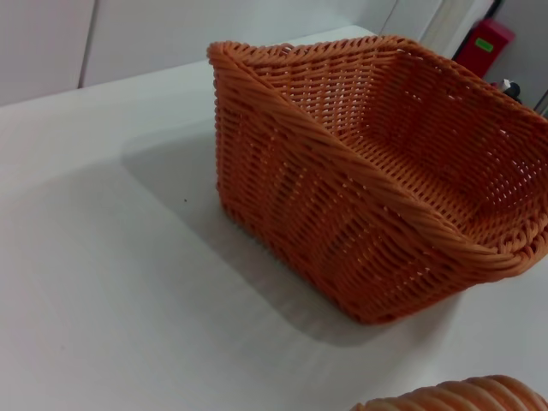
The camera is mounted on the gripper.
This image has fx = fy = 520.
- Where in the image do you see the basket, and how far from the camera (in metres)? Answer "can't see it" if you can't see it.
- (360,172), 0.23m
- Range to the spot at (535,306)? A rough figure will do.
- ~0.38m
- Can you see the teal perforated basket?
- no
